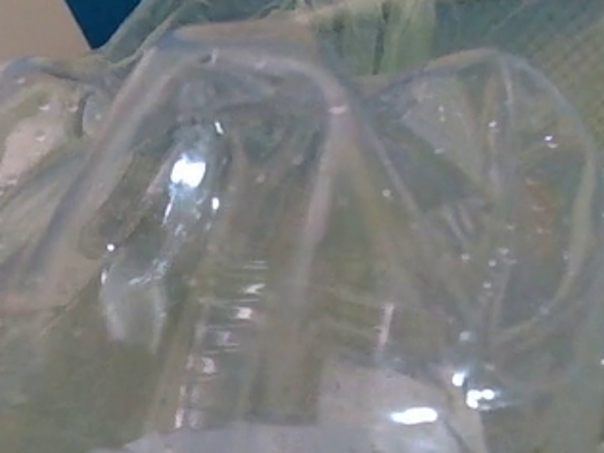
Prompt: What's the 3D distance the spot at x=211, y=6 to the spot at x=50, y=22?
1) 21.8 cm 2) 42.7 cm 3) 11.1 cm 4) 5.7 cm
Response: 3

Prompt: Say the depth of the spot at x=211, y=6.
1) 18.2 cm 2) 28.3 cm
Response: 1

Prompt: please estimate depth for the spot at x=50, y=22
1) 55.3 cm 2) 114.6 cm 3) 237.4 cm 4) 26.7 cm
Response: 4

